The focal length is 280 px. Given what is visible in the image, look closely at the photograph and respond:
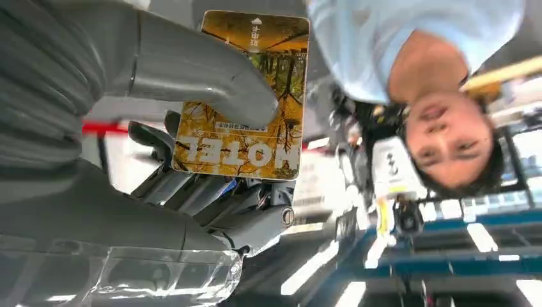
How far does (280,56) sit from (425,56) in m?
0.567

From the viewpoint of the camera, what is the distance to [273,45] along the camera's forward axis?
0.130 meters

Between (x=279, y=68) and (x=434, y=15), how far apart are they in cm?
58.8

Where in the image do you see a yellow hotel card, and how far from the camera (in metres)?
(255, 142), 0.121 metres

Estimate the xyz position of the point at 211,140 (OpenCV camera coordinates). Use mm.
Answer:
(-26, -7, 121)

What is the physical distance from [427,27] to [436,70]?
0.088 m

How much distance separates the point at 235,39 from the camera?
13.1 centimetres

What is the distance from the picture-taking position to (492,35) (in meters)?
0.541

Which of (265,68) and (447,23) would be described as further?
(447,23)

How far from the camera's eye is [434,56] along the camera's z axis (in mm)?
564

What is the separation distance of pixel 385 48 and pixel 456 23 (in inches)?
5.30

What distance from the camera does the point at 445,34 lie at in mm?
550

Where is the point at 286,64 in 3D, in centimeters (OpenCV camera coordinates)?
(0.7, -4.2, 12.8)

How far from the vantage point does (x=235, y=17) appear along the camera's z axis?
0.134 m

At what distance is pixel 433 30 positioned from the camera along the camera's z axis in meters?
0.557

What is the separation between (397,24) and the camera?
1.923ft
